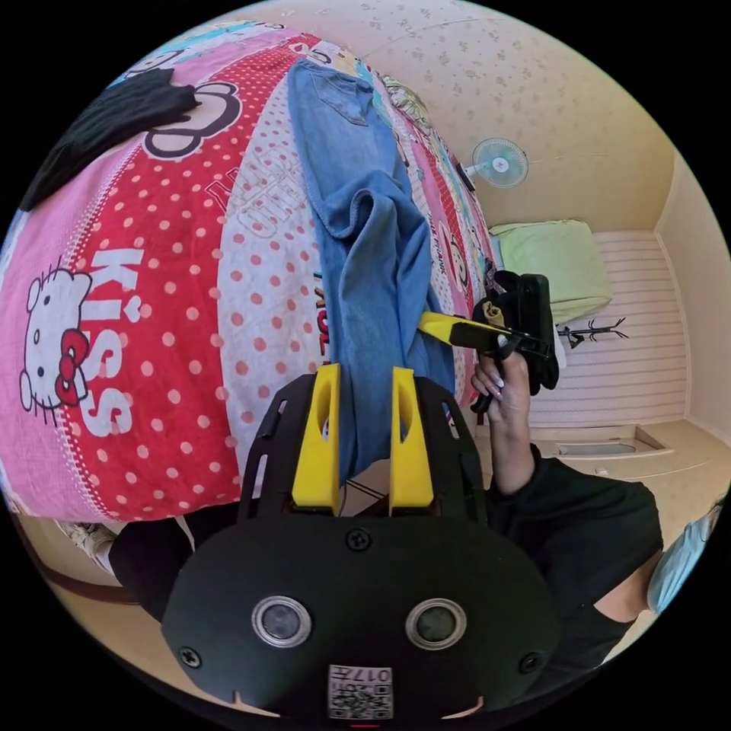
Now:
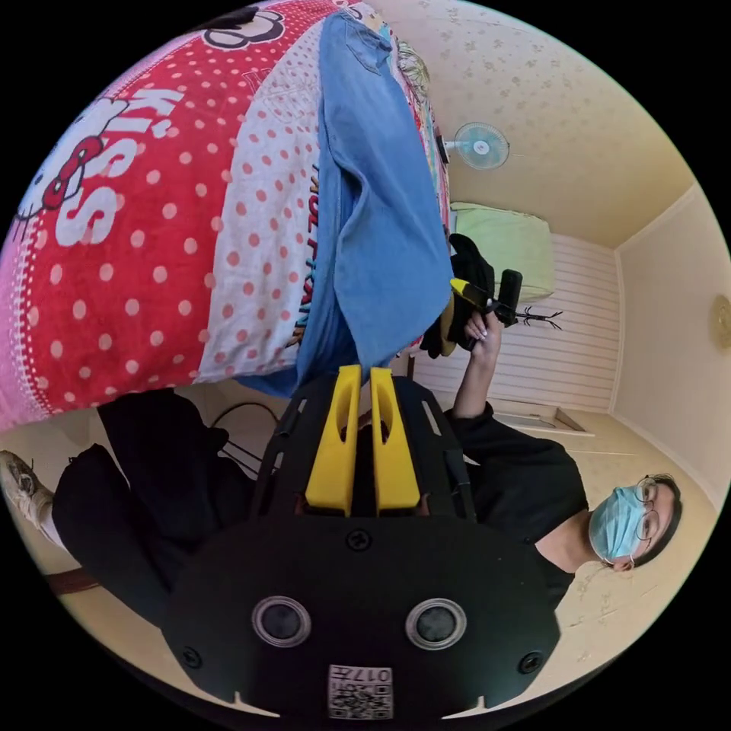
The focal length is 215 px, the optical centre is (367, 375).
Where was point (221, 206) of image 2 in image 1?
[220, 372]
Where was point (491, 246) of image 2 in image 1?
[540, 263]
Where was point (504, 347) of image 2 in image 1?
[576, 370]
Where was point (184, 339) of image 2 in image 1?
[222, 486]
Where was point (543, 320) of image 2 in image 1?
[608, 331]
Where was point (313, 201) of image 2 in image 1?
[321, 317]
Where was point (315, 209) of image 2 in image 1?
[324, 321]
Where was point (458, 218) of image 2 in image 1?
[501, 243]
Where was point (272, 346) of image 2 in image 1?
hidden
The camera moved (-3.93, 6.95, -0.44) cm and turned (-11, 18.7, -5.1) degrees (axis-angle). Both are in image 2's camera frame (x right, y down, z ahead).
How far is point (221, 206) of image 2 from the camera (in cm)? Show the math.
Same point in image 1: (220, 372)
Lens distortion: too large to triangulate
Depth ≈ 8.5 cm
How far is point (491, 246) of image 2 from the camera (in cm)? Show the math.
Same point in image 1: (540, 263)
Lens distortion: too large to triangulate
Depth ≈ 184.8 cm
